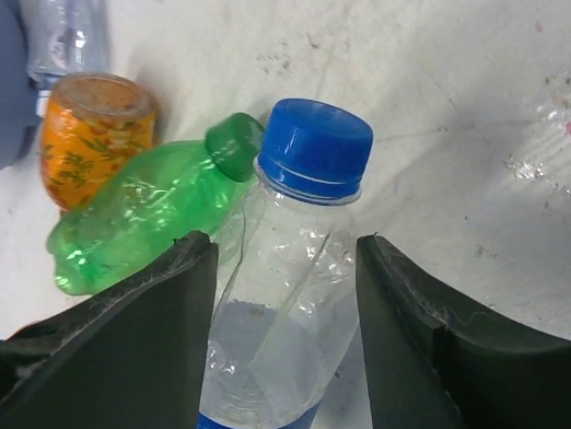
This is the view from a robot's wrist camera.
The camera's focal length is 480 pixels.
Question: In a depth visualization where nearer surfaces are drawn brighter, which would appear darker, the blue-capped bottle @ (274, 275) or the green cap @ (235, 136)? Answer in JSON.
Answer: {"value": "the green cap"}

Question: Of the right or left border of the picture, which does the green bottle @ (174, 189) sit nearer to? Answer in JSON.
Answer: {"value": "left"}

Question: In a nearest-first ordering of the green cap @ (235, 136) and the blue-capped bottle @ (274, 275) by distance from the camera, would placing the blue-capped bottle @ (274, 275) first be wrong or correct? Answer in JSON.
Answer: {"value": "correct"}

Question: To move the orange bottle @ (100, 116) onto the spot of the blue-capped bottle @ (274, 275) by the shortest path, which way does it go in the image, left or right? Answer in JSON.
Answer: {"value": "right"}

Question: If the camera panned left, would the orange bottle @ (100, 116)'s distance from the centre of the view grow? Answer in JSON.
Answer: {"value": "no"}

